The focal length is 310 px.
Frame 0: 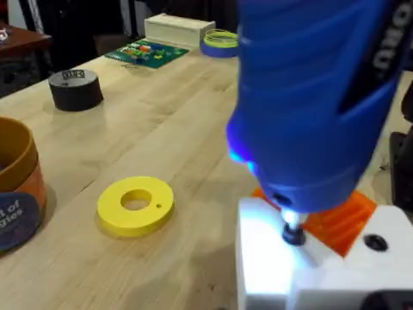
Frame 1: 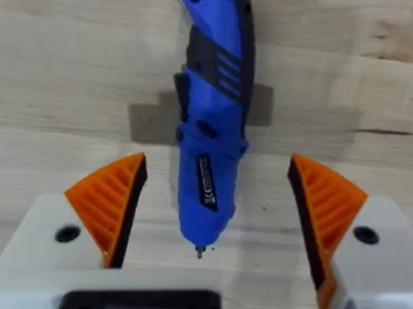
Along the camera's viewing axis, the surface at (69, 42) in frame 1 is twenty-three centimetres out.
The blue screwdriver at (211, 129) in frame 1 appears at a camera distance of twenty-two centimetres.
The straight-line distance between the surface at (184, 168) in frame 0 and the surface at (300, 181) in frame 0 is thirty-five centimetres.
